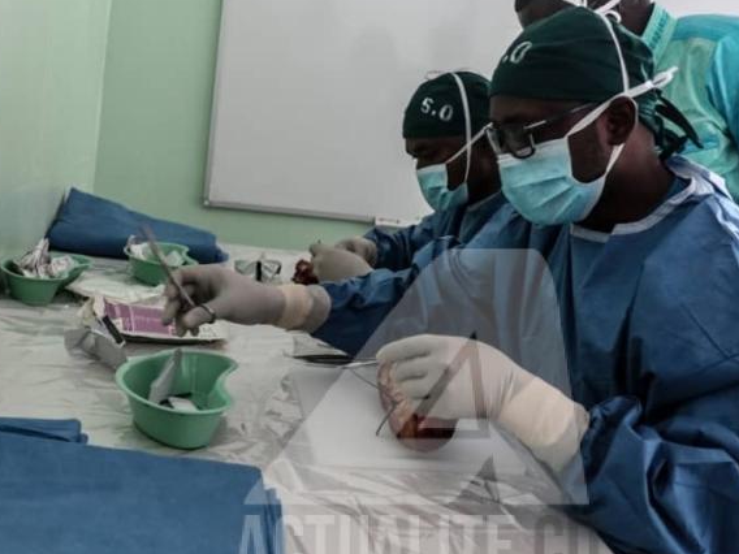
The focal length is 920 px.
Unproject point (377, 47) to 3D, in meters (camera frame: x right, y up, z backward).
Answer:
(0.02, 0.66, -2.65)

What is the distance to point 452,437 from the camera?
1096 mm

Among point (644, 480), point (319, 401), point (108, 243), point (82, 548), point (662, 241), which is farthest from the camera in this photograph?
point (108, 243)

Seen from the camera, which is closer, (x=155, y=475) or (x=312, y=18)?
(x=155, y=475)

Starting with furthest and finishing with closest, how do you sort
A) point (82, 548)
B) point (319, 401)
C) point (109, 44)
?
point (109, 44) > point (319, 401) > point (82, 548)

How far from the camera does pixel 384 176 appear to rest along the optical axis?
2.72 m

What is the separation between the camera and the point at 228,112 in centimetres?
263

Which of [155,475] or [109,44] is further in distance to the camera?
[109,44]

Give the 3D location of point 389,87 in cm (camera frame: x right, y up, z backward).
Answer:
(6, 55, -268)

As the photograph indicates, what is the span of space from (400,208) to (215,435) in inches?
69.5

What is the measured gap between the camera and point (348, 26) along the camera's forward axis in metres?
2.63

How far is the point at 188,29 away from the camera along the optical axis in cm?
261

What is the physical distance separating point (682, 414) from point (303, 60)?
1.94 meters

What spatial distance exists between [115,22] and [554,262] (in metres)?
1.81

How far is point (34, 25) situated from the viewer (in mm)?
1670

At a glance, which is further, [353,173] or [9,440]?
[353,173]

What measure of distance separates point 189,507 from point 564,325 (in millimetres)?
535

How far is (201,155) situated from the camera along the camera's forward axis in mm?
2675

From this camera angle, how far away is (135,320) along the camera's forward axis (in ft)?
4.57

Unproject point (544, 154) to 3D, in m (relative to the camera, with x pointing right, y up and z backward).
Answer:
(0.20, 0.14, -1.07)

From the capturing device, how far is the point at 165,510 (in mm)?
787

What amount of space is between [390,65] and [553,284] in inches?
63.3

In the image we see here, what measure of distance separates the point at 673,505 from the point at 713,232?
310 millimetres
